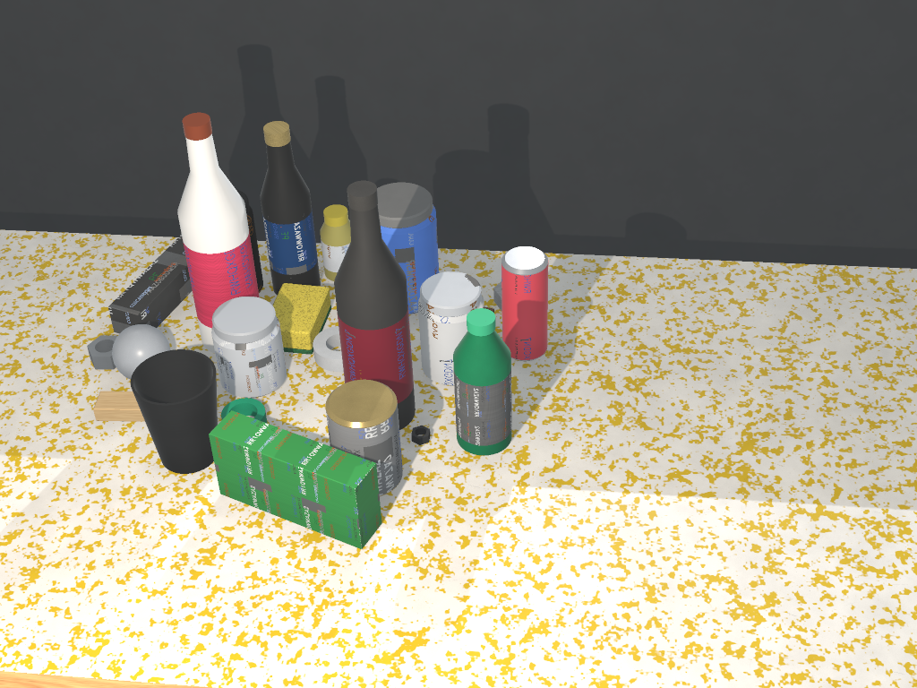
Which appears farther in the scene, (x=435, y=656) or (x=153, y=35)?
(x=153, y=35)

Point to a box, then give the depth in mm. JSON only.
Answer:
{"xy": [296, 478], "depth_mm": 1437}

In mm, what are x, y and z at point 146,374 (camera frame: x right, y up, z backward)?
(-334, -33, -1526)

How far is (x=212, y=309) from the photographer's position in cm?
165.8

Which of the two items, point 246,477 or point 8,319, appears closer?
point 246,477

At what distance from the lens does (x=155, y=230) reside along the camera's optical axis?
2263 mm

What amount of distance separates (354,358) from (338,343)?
18.4 cm

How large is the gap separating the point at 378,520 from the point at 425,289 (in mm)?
277

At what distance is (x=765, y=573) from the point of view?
4.639 ft

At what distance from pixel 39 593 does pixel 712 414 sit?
74.3 centimetres

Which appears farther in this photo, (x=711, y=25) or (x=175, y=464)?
(x=711, y=25)

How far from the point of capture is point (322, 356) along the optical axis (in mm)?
1665

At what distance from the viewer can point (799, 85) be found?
1971 mm

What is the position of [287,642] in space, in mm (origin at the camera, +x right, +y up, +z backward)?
(-164, -286, -1367)

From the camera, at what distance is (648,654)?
4.404 feet

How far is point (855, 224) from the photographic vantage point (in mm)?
2104

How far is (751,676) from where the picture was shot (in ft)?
4.33

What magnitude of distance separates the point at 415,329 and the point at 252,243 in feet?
0.74
